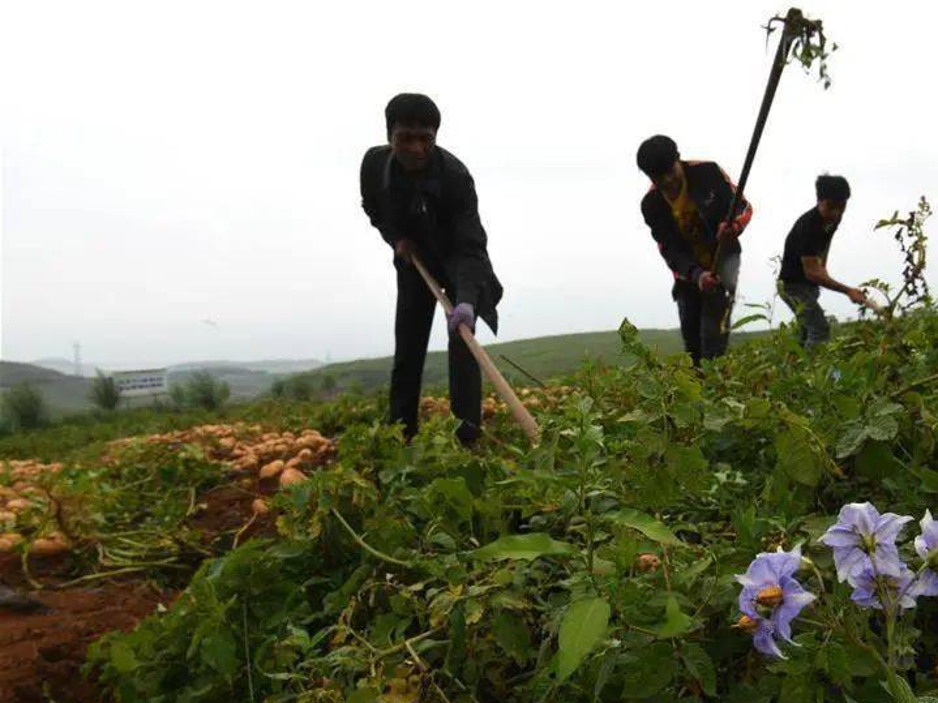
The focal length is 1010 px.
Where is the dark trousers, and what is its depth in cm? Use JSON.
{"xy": [418, 351], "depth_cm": 471.4}
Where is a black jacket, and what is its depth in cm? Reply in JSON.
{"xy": [435, 223], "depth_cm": 458.9}
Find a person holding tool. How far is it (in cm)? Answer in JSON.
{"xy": [435, 244], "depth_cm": 462.6}
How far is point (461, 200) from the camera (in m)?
4.53
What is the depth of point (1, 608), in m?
3.15
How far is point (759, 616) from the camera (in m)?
1.84
